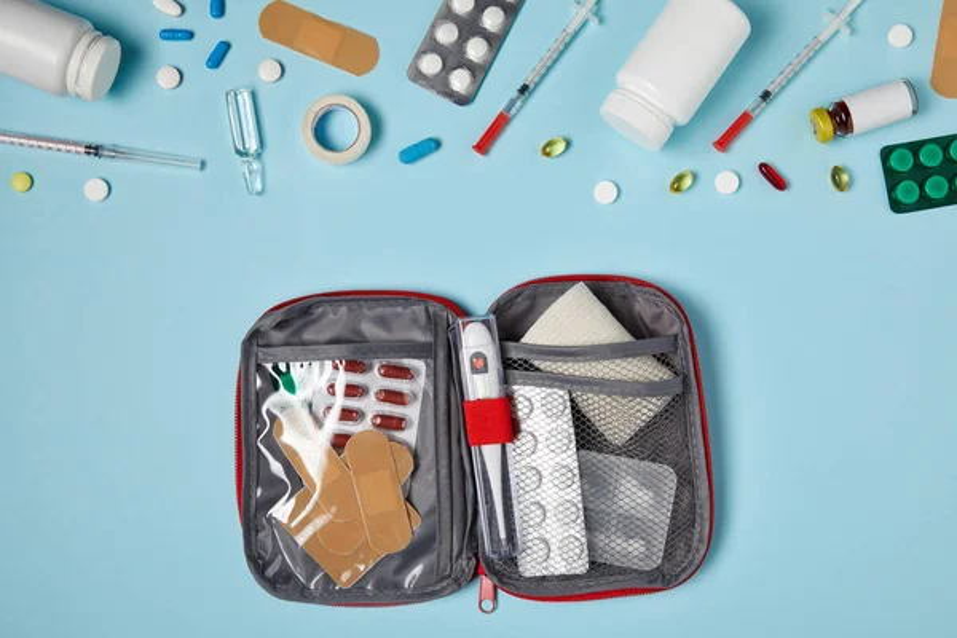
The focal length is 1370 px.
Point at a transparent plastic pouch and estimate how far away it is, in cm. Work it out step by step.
Pixel: (343, 461)
Endpoints: (340, 587), (346, 359)
Apparent size = √((346 - 340)² + (587 - 359)²) = 228 px
Actual size ≈ 12.3 cm
Distance = focal length × actual size / apparent size = 1370 × 12.3 / 228 = 73.9 cm
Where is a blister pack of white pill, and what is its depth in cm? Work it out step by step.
Pixel: (547, 485)
Endpoints: (539, 388), (555, 574)
Apparent size = √((555 - 539)² + (574 - 388)²) = 187 px
Actual size ≈ 9.9 cm
Distance = focal length × actual size / apparent size = 1370 × 9.9 / 187 = 72.5 cm
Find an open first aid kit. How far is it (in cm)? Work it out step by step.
Pixel: (472, 445)
Endpoints: (236, 455), (705, 436)
Apparent size = √((705 - 236)² + (455 - 436)²) = 469 px
Actual size ≈ 25.3 cm
Distance = focal length × actual size / apparent size = 1370 × 25.3 / 469 = 73.9 cm
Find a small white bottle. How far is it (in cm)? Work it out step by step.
Pixel: (866, 110)
Endpoints: (812, 128), (916, 94)
Apparent size = √((916 - 812)² + (128 - 94)²) = 109 px
Actual size ≈ 6.1 cm
Distance = focal length × actual size / apparent size = 1370 × 6.1 / 109 = 76.7 cm
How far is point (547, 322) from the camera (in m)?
0.732
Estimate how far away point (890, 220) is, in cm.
78.9
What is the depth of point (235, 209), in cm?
79.2
